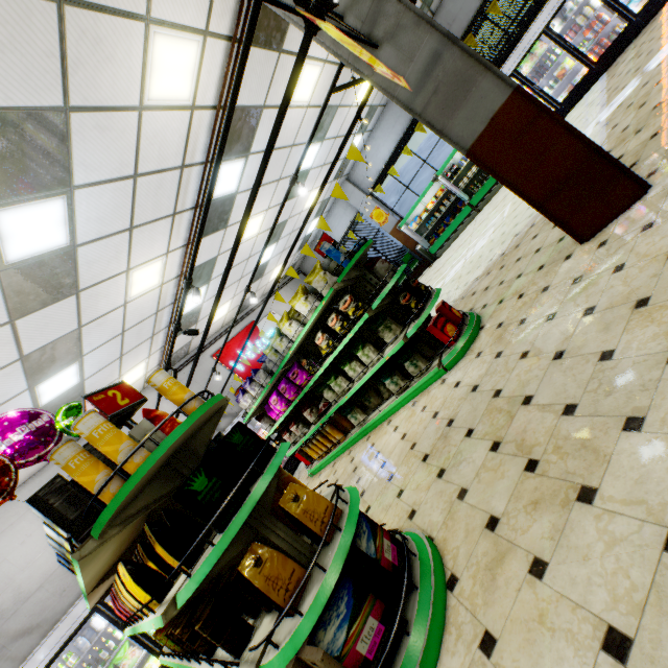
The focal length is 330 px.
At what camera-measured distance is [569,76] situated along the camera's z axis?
953 centimetres

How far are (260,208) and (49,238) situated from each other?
17.3 feet

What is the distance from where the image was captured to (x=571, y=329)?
2729 mm

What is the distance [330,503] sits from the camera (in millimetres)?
2264

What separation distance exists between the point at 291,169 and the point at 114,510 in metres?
8.75

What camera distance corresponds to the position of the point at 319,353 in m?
6.05

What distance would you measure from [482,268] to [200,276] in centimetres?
643

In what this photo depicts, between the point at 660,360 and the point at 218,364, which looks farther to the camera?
the point at 218,364

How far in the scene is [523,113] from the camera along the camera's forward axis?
3143mm

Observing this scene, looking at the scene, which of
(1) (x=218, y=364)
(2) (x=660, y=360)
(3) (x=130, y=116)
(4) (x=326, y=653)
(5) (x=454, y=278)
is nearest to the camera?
(2) (x=660, y=360)

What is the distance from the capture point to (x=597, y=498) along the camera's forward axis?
1644mm

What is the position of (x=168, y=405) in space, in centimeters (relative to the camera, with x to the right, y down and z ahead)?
(-493, 213, 995)

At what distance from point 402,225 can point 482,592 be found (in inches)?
497

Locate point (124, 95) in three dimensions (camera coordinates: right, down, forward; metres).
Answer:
(-2.35, -2.67, 3.75)

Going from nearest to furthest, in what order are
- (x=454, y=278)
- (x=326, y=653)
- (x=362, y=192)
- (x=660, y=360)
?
(x=660, y=360), (x=326, y=653), (x=454, y=278), (x=362, y=192)

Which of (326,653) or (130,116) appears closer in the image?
(326,653)

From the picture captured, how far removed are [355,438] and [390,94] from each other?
5.05 m

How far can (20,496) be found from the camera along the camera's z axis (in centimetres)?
730

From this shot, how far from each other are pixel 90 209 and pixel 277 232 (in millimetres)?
6946

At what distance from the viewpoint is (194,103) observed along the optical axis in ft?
15.3

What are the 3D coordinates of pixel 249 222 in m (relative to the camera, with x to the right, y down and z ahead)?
(-2.19, -2.89, 8.70)

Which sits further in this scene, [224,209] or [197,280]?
[197,280]

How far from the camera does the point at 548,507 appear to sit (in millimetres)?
1843
